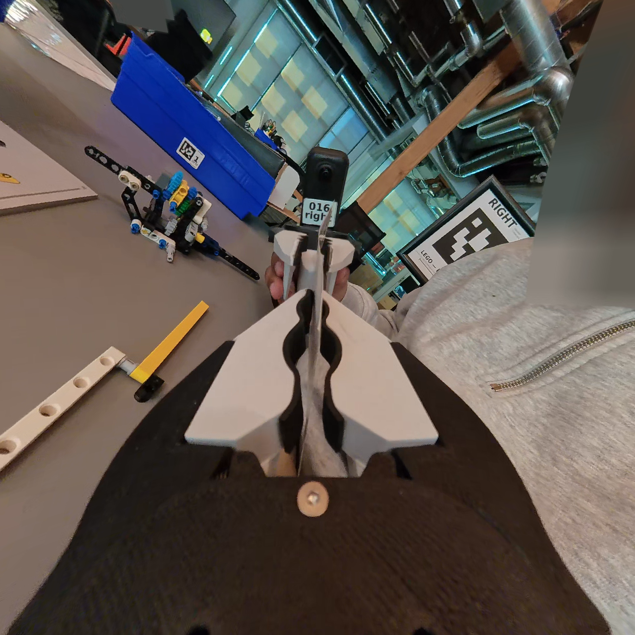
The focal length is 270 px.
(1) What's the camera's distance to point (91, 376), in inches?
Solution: 4.8in
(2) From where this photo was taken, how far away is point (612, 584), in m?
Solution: 0.118m
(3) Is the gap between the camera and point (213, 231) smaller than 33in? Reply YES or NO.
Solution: YES
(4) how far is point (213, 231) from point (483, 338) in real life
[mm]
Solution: 363mm
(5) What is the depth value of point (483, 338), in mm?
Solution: 257mm
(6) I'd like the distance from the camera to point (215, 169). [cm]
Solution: 48.4cm
